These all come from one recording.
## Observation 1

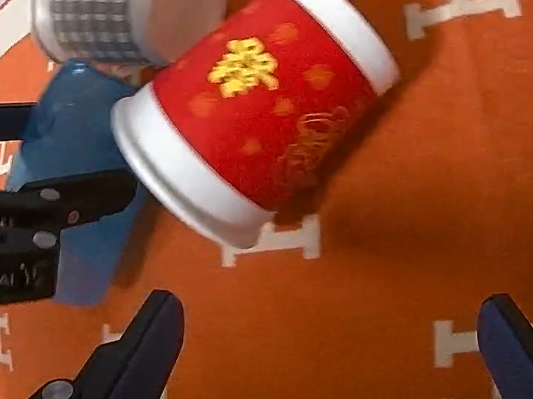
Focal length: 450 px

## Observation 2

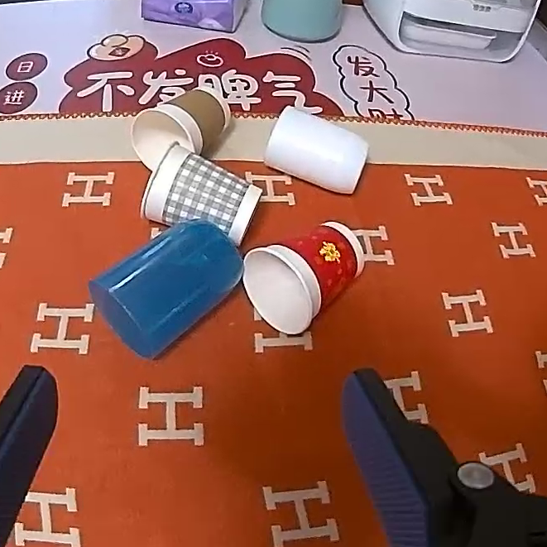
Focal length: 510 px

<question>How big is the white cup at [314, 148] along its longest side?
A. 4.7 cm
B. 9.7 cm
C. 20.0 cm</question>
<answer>B</answer>
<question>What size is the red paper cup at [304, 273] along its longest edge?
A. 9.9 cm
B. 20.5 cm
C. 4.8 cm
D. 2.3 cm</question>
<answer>A</answer>
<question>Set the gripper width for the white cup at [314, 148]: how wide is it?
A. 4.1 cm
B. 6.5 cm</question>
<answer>B</answer>
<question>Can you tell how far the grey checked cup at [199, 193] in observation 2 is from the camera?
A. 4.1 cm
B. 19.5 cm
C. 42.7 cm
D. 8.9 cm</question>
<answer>C</answer>
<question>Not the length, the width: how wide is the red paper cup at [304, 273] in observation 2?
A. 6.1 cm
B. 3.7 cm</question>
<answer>A</answer>
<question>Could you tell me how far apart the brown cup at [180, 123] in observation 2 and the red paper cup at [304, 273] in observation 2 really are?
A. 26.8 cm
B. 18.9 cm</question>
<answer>B</answer>
